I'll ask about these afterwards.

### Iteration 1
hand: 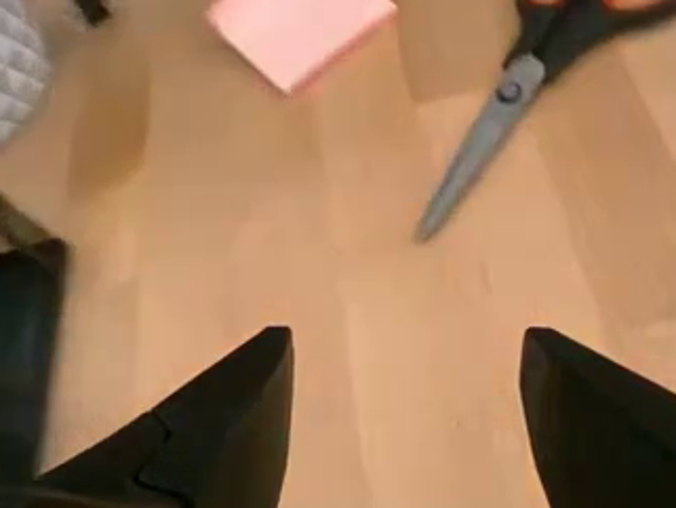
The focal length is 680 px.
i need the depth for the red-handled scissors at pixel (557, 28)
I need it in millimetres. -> 310 millimetres
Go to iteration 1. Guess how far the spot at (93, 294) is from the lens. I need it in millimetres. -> 314 millimetres

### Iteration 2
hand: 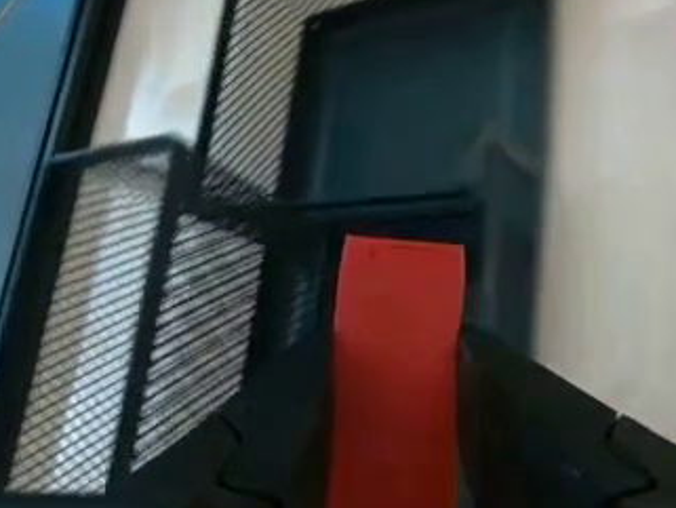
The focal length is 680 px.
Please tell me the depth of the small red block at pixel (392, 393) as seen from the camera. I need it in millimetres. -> 103 millimetres
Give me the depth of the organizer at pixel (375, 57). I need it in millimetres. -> 258 millimetres
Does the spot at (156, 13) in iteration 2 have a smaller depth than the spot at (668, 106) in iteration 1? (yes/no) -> no

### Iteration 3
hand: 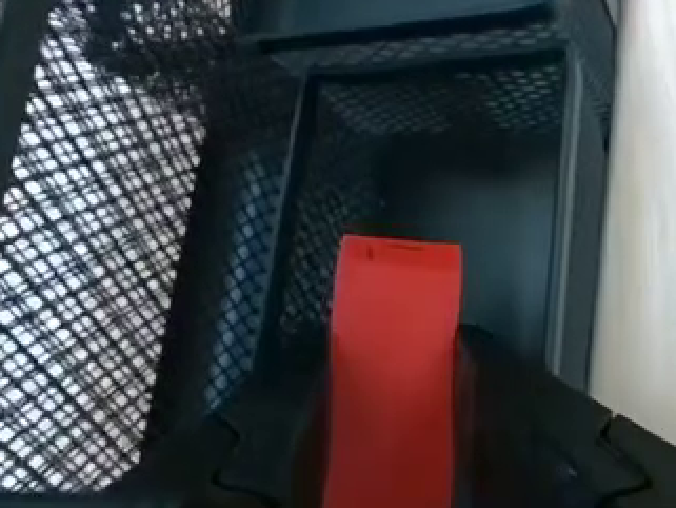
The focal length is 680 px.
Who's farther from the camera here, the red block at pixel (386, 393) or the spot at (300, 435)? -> the red block at pixel (386, 393)
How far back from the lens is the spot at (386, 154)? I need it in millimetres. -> 155 millimetres

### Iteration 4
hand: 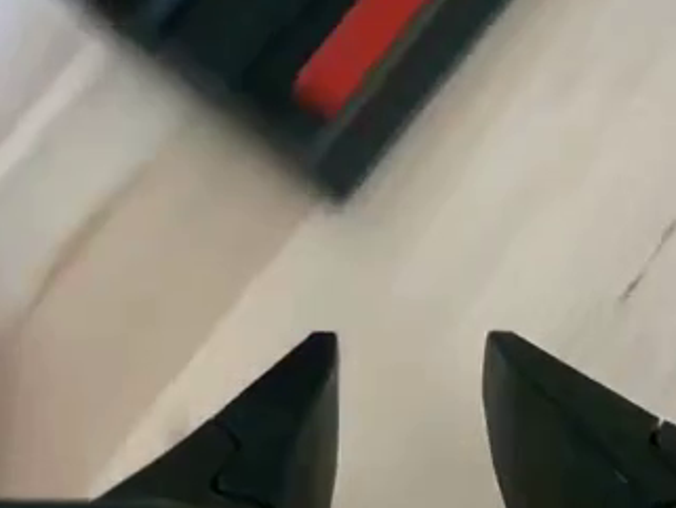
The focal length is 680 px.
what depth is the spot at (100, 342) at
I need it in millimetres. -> 185 millimetres
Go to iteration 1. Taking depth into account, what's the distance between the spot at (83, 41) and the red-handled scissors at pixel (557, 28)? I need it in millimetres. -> 281 millimetres

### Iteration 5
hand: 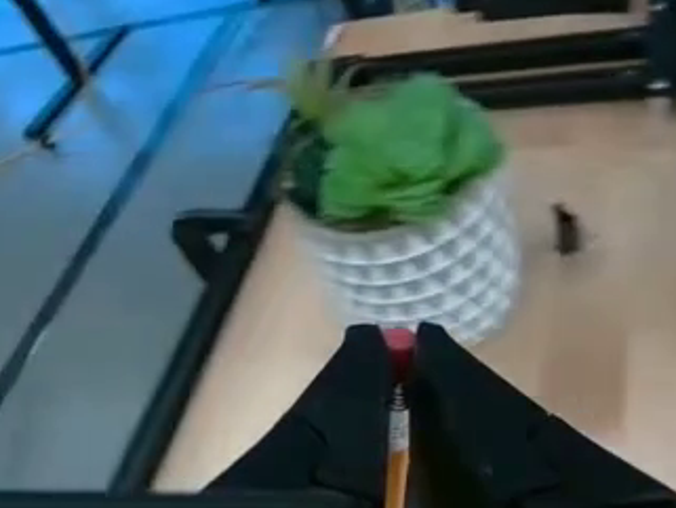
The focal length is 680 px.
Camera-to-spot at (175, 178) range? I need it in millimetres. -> 2090 millimetres
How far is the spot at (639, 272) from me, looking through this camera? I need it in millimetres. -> 436 millimetres
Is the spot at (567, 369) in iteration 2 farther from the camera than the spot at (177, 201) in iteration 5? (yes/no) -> no
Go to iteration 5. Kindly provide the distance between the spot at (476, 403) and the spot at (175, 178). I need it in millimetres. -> 2092 millimetres
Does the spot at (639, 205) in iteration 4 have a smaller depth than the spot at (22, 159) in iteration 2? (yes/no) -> yes
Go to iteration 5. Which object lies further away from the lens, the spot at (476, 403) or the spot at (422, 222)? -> the spot at (422, 222)
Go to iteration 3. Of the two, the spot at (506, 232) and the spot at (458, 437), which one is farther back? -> the spot at (506, 232)
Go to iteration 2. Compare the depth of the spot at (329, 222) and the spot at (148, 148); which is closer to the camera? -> the spot at (148, 148)
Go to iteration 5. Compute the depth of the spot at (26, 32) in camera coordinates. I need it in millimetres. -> 3222 millimetres
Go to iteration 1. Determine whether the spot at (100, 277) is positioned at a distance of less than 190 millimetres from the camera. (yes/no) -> no
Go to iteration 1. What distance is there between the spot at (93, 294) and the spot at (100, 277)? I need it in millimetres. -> 9 millimetres
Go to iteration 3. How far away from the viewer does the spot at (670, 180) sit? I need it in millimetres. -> 133 millimetres
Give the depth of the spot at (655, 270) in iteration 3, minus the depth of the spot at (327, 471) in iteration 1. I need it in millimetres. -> -113 millimetres
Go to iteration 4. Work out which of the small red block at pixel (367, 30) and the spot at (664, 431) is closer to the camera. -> the spot at (664, 431)
